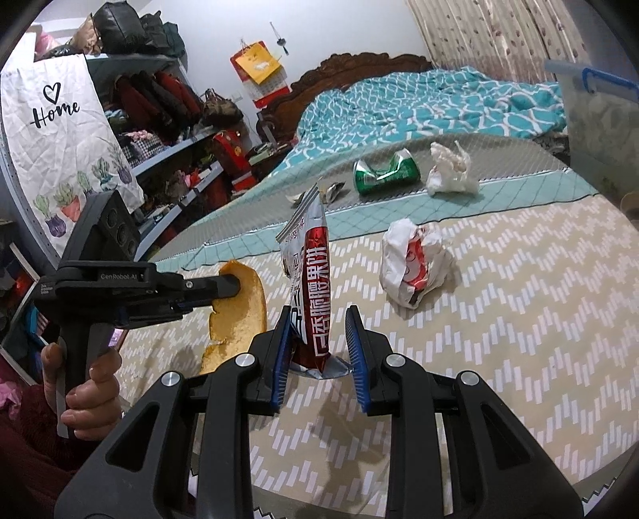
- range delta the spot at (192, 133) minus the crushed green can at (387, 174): 1395 mm
